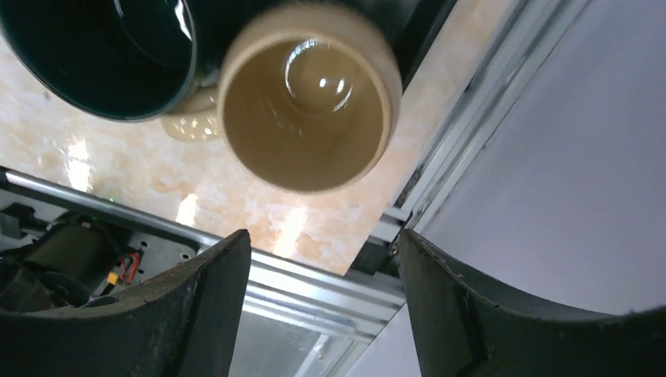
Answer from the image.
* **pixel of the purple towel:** Not in this picture.
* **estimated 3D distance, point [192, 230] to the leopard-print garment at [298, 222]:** Not in frame.
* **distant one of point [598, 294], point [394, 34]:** Point [394, 34].
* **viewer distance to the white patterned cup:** No white patterned cup visible.
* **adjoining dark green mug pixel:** [94, 47]
